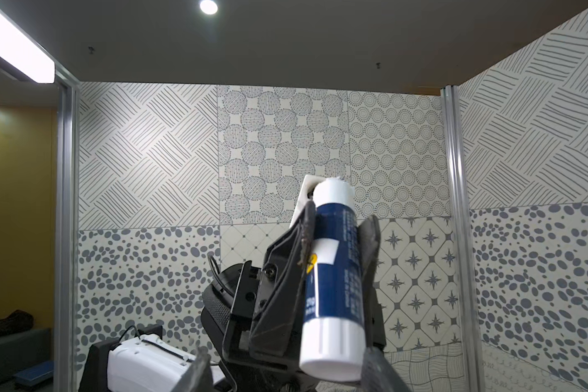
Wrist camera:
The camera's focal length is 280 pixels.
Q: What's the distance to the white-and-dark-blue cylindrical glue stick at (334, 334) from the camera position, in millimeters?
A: 104 mm.
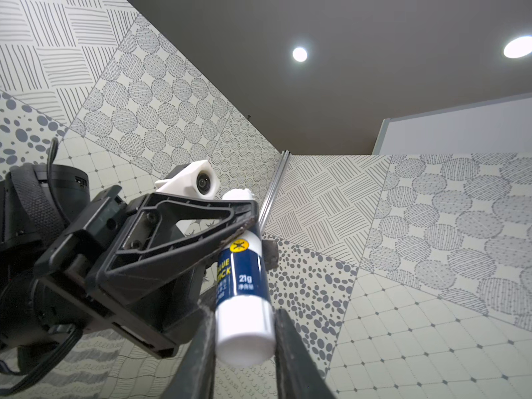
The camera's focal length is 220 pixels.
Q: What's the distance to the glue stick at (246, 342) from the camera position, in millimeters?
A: 80 mm.
